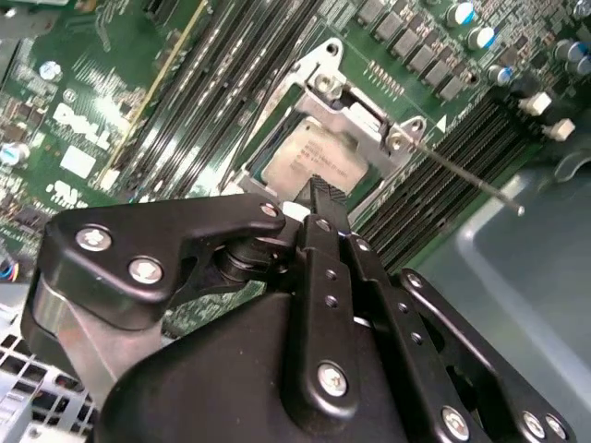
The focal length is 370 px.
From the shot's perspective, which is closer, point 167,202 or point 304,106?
point 167,202

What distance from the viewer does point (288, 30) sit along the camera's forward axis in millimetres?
156

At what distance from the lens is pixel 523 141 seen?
18.3cm

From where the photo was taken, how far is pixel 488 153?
0.19m

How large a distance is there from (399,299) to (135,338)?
0.07 m

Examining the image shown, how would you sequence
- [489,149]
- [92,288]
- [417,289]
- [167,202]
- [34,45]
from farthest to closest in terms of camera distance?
[489,149]
[34,45]
[417,289]
[167,202]
[92,288]

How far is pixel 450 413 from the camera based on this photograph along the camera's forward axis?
0.221 feet

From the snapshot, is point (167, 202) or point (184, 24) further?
point (184, 24)

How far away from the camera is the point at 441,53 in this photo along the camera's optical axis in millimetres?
164

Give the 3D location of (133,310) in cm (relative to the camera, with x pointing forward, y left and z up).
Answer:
(6.5, 2.9, -1.6)

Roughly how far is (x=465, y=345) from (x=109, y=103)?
17.1 centimetres

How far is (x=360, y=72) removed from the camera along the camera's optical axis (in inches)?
6.56

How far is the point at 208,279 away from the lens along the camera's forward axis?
0.345 ft

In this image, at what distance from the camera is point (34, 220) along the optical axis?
0.19m

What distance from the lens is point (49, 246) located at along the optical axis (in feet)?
0.22

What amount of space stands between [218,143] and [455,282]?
14.1 centimetres

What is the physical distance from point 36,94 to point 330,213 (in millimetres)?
142

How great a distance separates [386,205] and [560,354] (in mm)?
99

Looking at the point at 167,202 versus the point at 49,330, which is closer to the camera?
the point at 49,330

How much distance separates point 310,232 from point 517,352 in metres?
0.10

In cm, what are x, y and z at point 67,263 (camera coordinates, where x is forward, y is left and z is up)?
(6.4, 4.0, -0.8)

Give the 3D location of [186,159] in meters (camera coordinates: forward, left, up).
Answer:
(0.178, 0.053, 0.029)

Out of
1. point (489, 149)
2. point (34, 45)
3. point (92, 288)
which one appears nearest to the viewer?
point (92, 288)
